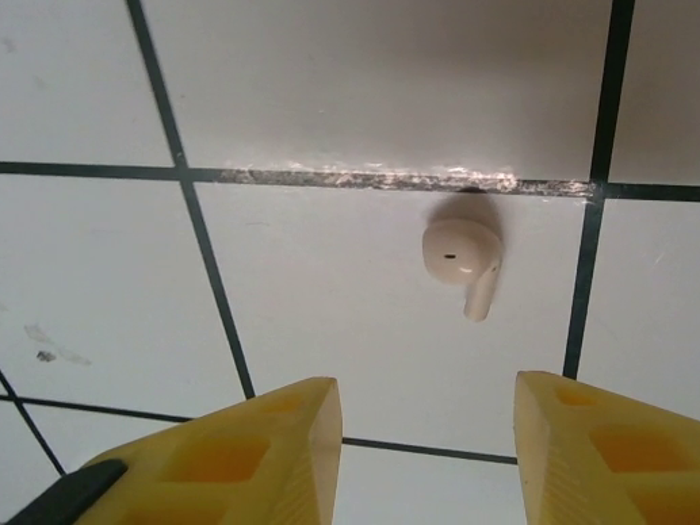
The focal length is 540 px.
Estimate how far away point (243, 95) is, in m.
0.120
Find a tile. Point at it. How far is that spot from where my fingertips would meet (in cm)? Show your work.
Where the fingertips would meet: at (425, 403), depth ~ 9.3 cm
Tile: at (320, 282), depth ~ 14.5 cm
Ahead = object depth - fingertip depth = 14.5 - 9.3 = 5.2 cm
Right of the fingertips ~ -2.7 cm
Down from the fingertips ~ -1.4 cm
Distance = sqrt(ahead**2 + right**2 + down**2) = sqrt(5.2**2 + (-2.7)**2 + (-1.4)**2) = 6.0 cm
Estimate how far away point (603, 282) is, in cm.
13.0
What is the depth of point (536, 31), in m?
0.103
